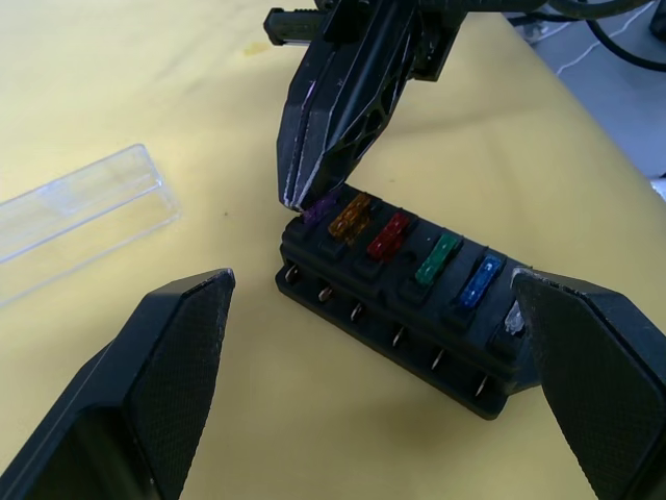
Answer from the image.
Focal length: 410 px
Prompt: From the camera, how far is point (x=545, y=340)? Answer in a sentence.
Response: Point (x=545, y=340) is at a depth of 0.086m.

Prompt: Please tell me the depth of point (x=384, y=303) as seen from the camera. Answer in a sentence.
Response: Looking through the camera, point (x=384, y=303) is about 0.140m away.

Prompt: What's the depth of point (x=175, y=447) in this frame? Answer in a sentence.
Response: Along the camera's viewing axis, point (x=175, y=447) is 0.069m out.

Prompt: Please report the distance between the lens and point (x=358, y=314). Answer in a sentence.
Response: The range from the camera to point (x=358, y=314) is 0.151m.

Prompt: How far into the scene is point (x=388, y=443), counting from the camera? Answer in a sentence.
Response: In this image, the depth of point (x=388, y=443) is roughly 0.132m.

